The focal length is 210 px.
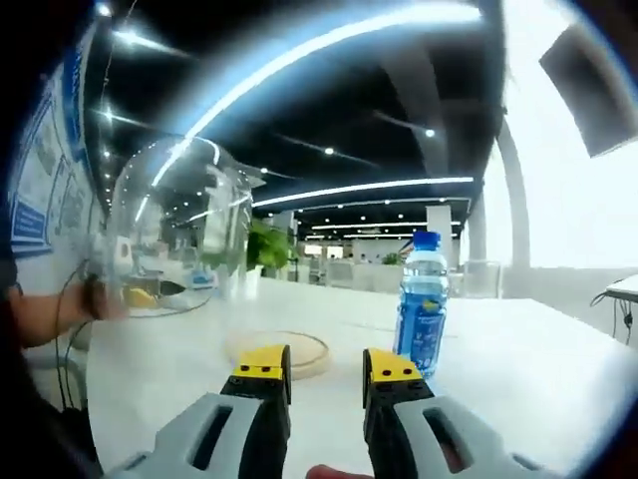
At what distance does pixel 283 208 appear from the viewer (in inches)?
199.87

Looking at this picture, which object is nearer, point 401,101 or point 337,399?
point 337,399

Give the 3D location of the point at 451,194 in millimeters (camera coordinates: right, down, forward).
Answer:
(2836, -1168, 4157)

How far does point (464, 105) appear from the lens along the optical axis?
1.828 metres

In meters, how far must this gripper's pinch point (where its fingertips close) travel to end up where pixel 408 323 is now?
0.153

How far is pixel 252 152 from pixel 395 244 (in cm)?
356.7

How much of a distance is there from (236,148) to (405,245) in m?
4.015

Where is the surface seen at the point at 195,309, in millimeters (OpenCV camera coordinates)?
(-371, 183, 493)

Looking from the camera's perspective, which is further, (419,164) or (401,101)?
(419,164)

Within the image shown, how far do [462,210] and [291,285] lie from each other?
487.4 cm

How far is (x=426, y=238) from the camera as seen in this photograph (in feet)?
0.829

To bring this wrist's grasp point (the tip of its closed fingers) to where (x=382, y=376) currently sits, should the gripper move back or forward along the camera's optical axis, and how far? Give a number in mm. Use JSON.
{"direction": "back", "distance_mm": 55}

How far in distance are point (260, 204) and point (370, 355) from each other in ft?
17.326

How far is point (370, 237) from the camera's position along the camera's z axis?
15.788ft

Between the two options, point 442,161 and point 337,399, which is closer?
point 337,399

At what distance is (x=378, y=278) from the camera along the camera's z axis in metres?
1.236

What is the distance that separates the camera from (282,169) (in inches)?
150.59

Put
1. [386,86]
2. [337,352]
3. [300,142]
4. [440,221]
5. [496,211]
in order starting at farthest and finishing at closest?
[440,221] → [300,142] → [496,211] → [386,86] → [337,352]

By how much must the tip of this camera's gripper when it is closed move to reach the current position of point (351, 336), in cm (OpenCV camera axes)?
(4.1, 14.5, 30.0)

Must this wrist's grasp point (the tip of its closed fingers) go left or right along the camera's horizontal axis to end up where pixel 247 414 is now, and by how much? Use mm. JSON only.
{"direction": "left", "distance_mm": 36}

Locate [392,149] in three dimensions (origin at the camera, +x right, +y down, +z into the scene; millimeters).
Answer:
(1048, -1549, 3056)

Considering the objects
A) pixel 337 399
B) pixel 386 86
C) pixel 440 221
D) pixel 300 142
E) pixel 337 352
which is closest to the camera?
pixel 337 399

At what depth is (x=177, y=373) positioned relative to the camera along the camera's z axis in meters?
0.186

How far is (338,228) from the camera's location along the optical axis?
4974 millimetres

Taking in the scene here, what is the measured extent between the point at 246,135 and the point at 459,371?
3.546 metres

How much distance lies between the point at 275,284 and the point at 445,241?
448.8 cm

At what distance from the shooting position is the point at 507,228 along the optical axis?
1.826m
